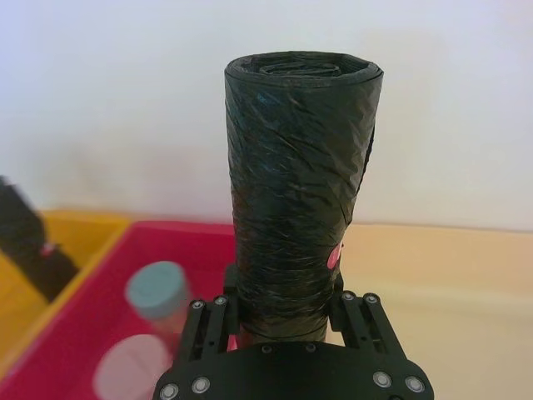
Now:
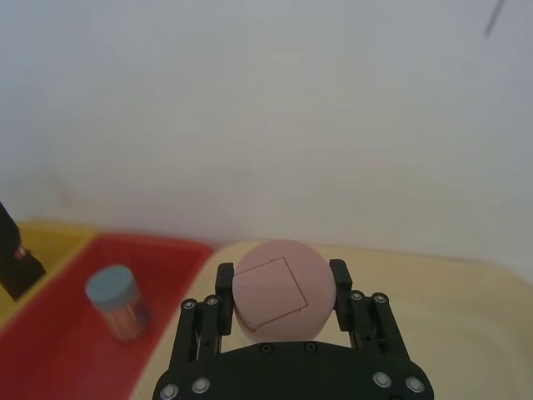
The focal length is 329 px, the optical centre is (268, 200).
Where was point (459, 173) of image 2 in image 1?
out of view
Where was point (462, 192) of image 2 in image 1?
out of view
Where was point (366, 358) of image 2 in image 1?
on the gripper
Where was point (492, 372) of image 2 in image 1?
out of view
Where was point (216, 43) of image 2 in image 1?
out of view
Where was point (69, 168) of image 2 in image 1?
[119, 125]
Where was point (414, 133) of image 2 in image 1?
out of view
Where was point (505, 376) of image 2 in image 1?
out of view
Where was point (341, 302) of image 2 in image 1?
on the gripper
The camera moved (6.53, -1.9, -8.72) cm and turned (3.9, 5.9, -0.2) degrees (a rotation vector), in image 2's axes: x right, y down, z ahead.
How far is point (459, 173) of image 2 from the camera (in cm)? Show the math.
In image 1: out of view, so can't triangulate
Estimated depth ≈ 28.2 cm
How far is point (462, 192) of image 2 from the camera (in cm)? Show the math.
In image 1: out of view, so can't triangulate
Estimated depth ≈ 29.0 cm
